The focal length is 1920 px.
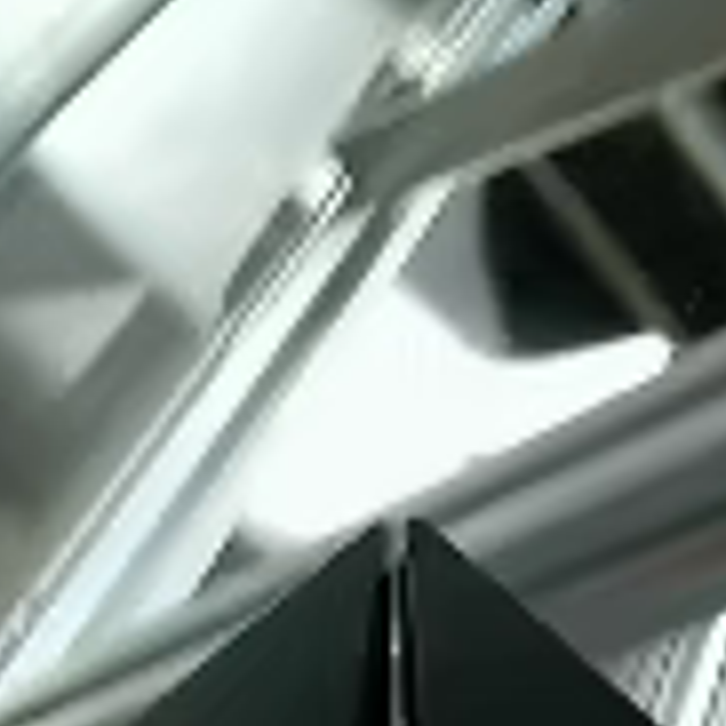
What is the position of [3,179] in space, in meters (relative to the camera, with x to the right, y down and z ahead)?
(-0.067, -0.034, 0.359)

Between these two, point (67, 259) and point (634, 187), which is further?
point (634, 187)

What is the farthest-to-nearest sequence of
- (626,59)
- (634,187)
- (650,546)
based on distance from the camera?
(634,187) > (626,59) > (650,546)

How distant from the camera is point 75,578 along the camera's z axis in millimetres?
332

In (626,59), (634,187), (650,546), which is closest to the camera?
(650,546)

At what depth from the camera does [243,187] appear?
0.41m

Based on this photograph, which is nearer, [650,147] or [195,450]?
[195,450]

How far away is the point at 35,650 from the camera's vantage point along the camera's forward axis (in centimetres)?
32.0

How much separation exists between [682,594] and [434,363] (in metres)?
0.21

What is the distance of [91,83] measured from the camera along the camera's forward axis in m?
0.39

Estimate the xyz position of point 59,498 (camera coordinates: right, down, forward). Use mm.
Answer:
(-53, 24, 339)

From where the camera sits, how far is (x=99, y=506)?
1.122 ft

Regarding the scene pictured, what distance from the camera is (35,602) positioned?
1.063 feet

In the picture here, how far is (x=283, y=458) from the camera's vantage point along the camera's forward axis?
0.37 m

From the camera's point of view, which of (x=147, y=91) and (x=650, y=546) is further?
(x=147, y=91)

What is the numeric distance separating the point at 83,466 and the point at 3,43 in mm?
87

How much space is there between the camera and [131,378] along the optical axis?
0.36m

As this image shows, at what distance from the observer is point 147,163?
15.26 inches

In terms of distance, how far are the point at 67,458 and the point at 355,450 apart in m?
0.07

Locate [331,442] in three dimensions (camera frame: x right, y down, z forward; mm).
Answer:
(-6, 16, 384)

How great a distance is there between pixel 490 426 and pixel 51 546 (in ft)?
0.41

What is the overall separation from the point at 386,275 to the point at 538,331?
57 millimetres

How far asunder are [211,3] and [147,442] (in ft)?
0.37
